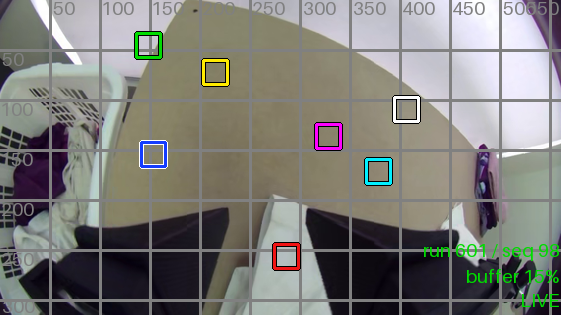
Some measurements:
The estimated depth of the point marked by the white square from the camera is 29.0 centimetres.
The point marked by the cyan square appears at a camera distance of 24.7 centimetres.
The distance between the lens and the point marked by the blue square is 17.5 centimetres.
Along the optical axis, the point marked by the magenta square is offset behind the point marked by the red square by 3.6 centimetres.
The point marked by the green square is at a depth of 32.3 centimetres.
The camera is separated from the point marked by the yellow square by 20.3 centimetres.
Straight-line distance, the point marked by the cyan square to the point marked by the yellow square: 24.3 centimetres.
